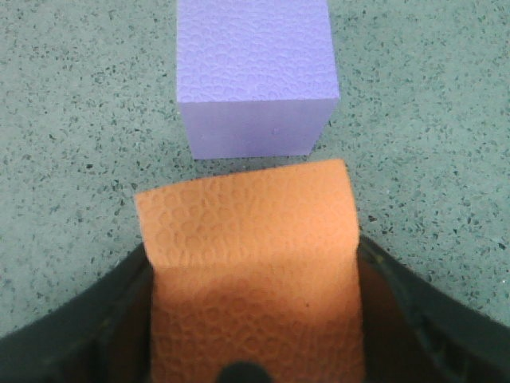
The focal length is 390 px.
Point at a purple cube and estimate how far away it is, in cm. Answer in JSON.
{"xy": [259, 95], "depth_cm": 14.3}
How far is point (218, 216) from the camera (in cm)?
10.0
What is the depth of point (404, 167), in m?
0.201
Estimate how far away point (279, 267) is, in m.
0.098
